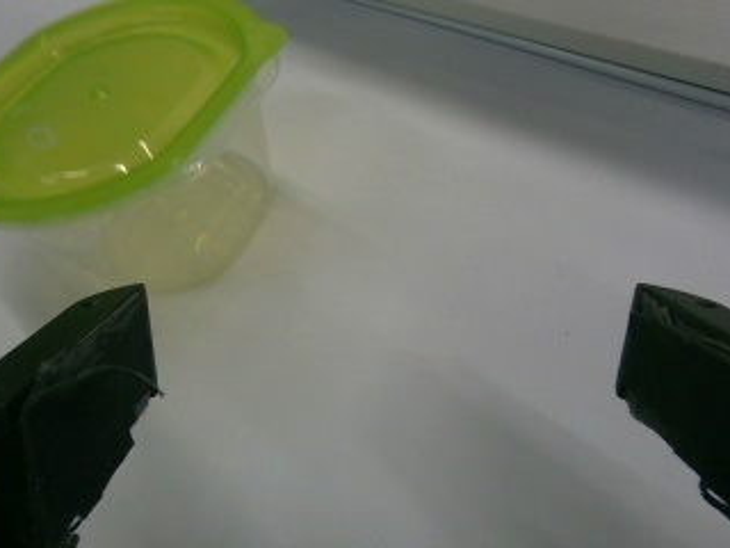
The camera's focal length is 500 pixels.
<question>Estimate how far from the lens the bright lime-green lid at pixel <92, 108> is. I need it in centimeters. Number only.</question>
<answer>15.3</answer>
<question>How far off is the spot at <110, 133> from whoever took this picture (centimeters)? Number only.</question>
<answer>14.5</answer>
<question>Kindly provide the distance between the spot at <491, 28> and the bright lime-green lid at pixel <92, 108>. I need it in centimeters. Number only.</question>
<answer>16.4</answer>
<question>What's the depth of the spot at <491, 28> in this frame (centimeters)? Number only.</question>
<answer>21.6</answer>
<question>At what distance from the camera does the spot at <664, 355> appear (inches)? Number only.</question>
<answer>3.1</answer>
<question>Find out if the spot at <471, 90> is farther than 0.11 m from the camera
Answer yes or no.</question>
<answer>Yes.</answer>
